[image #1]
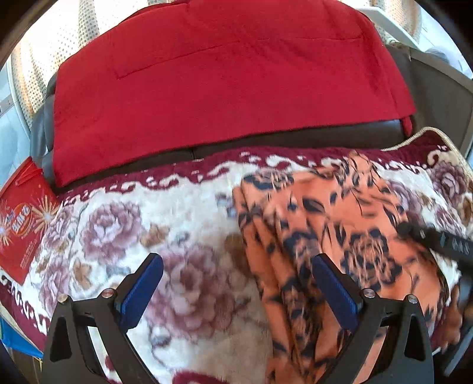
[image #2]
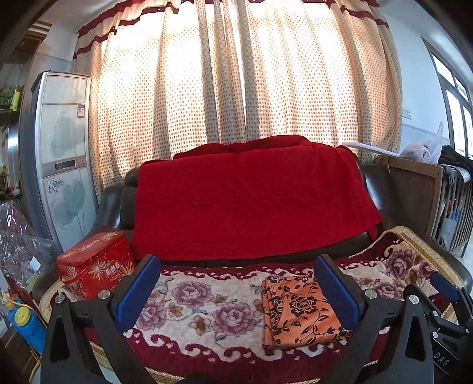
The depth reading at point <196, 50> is 88.5 centimeters.
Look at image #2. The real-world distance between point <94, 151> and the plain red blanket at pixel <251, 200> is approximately 127.1 centimeters.
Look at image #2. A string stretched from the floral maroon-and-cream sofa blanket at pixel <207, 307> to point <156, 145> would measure 103.0 centimeters.
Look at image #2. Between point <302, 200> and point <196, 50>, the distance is 119.1 centimeters.
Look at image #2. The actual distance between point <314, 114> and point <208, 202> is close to 87.1 centimeters.
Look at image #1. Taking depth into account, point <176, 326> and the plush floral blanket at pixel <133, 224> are 18.5 centimeters apart.
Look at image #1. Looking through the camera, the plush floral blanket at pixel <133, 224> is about 27.4 centimeters away.
